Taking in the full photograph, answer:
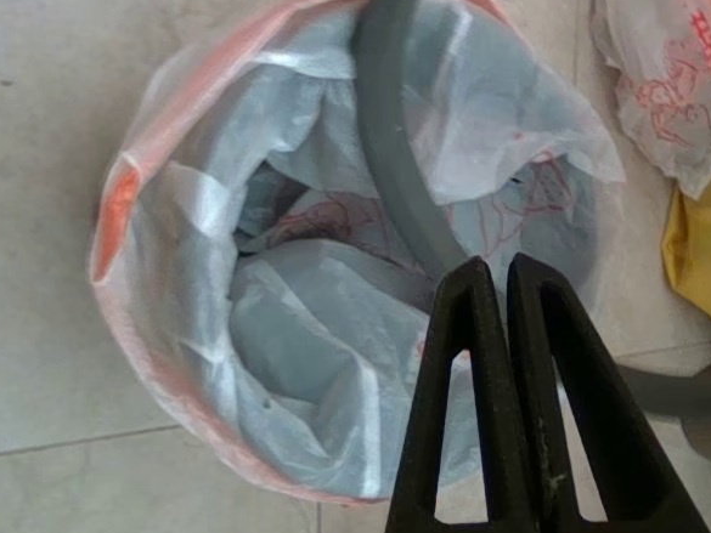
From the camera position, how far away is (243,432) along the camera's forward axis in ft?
1.148

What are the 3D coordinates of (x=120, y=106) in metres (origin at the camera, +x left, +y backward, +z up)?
(0.167, -0.597, 0.115)

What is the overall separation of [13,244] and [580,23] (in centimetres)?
57.8

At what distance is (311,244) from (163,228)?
0.504 feet

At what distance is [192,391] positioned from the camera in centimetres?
34.3

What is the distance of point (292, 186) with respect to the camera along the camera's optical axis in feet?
1.643

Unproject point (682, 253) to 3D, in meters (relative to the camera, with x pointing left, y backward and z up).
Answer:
(-0.379, -0.882, 0.016)

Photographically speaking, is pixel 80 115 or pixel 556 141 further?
pixel 80 115

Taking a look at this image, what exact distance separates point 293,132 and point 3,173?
27.8 cm

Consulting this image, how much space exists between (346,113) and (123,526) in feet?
1.302

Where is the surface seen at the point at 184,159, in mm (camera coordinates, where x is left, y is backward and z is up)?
(68, -334, 43)

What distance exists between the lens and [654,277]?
35.15 inches

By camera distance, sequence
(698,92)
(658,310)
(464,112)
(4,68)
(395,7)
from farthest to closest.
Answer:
(658,310) → (698,92) → (4,68) → (464,112) → (395,7)

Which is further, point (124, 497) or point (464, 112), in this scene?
point (124, 497)

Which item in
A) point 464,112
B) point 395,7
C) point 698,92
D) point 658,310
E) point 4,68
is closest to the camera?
point 395,7

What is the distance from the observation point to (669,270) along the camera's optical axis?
890 mm

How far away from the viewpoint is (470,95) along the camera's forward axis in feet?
1.292

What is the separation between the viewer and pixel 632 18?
29.92 inches

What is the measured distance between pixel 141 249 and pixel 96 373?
29.3 centimetres

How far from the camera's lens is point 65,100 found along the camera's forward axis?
22.74 inches

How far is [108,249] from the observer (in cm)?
34.0

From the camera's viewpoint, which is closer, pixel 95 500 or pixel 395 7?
pixel 395 7

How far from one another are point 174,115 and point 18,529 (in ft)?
1.257
